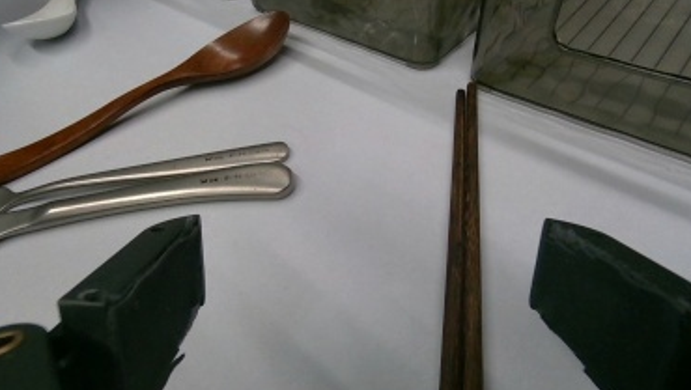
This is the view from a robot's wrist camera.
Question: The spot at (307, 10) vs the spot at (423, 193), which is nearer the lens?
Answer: The nearer one is the spot at (423, 193).

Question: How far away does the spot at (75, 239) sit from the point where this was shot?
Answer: 0.17 metres.

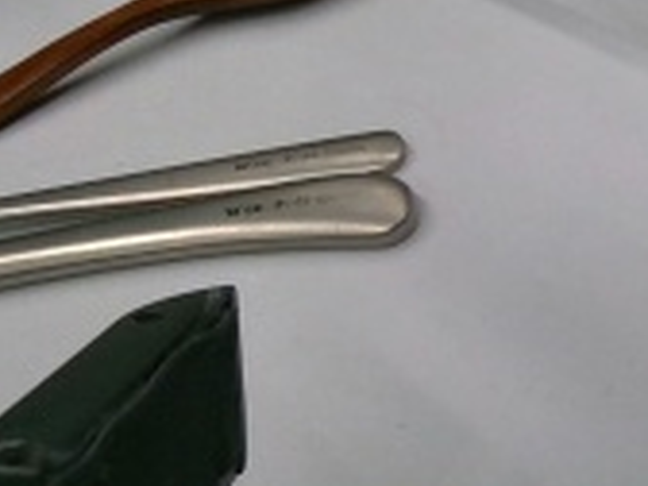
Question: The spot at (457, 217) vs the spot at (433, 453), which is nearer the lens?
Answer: The nearer one is the spot at (433, 453).

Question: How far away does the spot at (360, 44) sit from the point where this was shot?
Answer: 0.22 metres.

